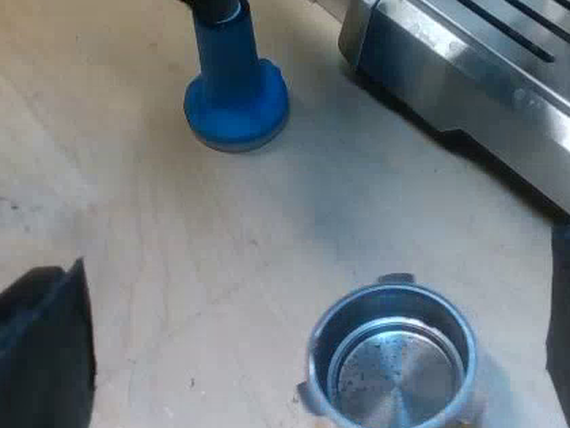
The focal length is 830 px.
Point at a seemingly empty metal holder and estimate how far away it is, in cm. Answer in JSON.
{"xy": [392, 367], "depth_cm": 30.2}
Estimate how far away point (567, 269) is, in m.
0.104
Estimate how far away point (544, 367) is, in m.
0.320
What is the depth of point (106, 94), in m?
0.424
